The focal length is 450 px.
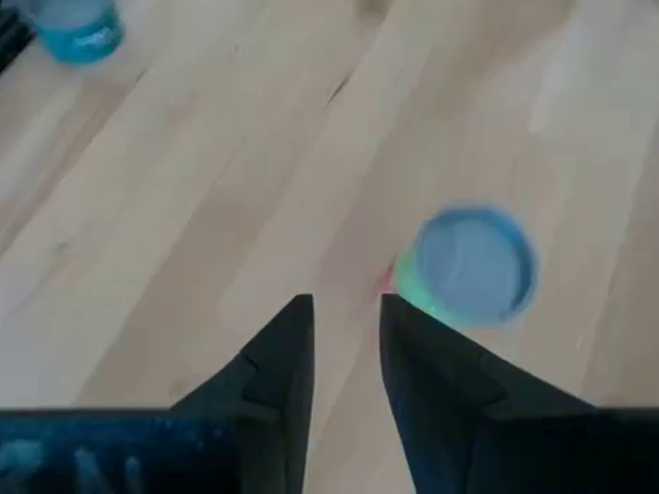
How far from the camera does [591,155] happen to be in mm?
362

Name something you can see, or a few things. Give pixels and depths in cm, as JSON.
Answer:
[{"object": "can", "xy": [474, 268], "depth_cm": 23.2}]

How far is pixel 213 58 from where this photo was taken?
34.5 centimetres

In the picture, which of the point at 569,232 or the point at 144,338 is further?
the point at 569,232

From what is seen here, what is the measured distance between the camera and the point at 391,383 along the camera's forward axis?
0.312ft

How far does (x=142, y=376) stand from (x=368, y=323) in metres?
0.147

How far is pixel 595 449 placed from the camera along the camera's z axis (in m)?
0.041

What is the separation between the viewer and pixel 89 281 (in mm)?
277

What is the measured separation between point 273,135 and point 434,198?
0.128 m

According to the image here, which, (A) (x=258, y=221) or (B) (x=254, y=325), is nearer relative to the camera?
(B) (x=254, y=325)

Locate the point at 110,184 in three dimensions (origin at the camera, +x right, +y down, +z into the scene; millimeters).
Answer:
(-154, -44, 300)

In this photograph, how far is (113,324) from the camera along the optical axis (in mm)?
271

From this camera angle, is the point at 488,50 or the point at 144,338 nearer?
the point at 144,338

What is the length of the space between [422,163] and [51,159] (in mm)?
270

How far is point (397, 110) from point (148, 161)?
0.193m

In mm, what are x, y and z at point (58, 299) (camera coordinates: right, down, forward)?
(-174, 34, 271)

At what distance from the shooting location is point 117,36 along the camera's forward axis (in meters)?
0.328

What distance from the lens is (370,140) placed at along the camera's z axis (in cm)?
34.0
